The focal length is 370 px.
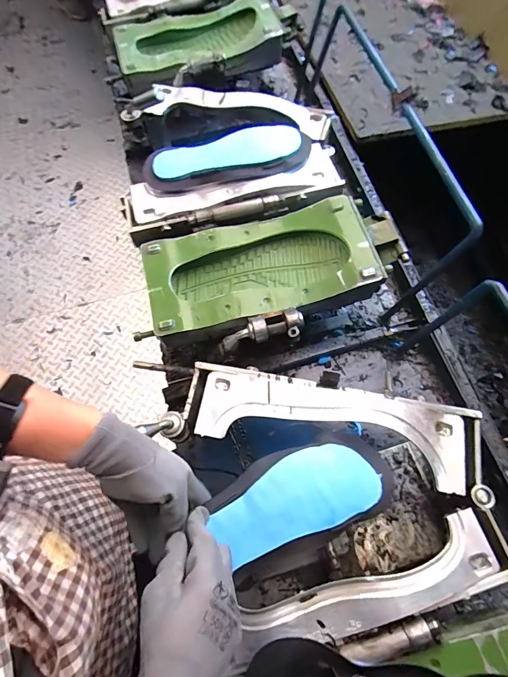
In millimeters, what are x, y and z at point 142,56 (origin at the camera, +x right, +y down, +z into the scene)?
(-224, -566, 747)

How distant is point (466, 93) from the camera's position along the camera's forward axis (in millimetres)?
945

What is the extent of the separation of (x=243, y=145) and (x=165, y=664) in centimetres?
67.3

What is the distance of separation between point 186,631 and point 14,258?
1.68 meters

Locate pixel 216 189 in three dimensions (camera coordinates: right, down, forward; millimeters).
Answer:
(-63, -252, 629)

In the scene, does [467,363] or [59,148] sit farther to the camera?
[59,148]

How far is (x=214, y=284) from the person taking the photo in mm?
608

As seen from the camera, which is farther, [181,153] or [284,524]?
[181,153]

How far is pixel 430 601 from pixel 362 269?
41.6 cm

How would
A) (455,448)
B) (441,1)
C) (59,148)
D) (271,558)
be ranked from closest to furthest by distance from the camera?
(455,448) → (271,558) → (441,1) → (59,148)

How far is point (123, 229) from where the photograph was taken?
5.225ft

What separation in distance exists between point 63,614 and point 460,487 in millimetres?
447

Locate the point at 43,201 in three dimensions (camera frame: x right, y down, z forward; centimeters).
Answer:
(-94.5, -61.5, 167.6)

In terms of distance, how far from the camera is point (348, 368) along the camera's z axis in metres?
0.68

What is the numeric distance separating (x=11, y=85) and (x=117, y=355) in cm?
175.7

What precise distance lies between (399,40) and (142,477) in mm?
1277

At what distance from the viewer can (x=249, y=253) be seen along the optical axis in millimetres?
623

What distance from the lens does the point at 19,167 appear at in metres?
1.85

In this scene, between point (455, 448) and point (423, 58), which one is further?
point (423, 58)

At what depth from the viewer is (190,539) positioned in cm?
37.8

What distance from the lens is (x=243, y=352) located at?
2.266ft

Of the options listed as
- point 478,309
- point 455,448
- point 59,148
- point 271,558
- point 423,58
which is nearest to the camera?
point 455,448

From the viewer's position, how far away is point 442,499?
0.58 meters
